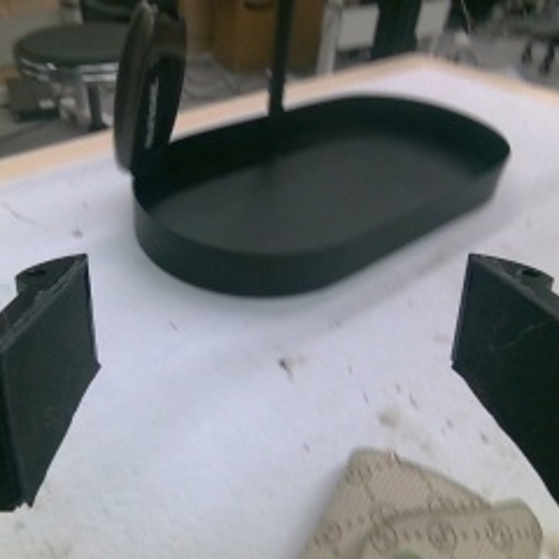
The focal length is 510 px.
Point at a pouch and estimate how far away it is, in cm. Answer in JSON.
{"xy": [422, 520], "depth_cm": 16.6}
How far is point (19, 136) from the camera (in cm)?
188.3
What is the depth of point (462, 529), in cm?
16.4
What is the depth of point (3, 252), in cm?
29.2
